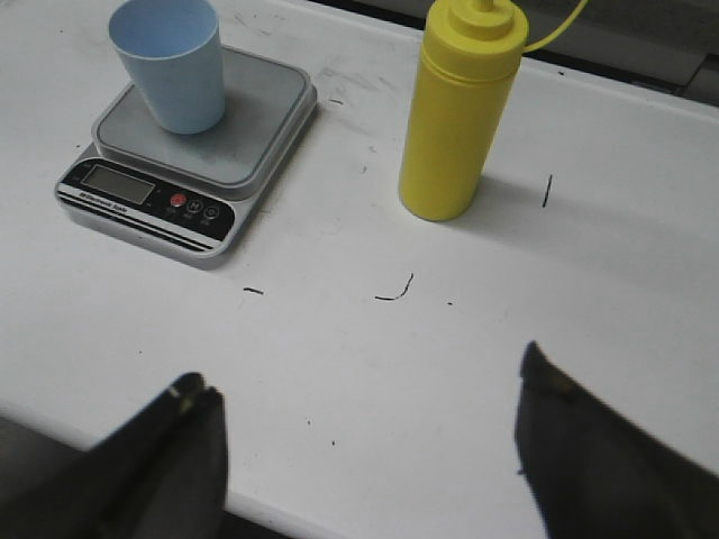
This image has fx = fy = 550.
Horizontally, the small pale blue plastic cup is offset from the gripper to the left.
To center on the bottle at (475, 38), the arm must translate right.
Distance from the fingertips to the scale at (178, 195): 0.35 m.
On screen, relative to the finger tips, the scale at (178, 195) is higher.
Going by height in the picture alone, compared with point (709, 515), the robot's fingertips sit higher.
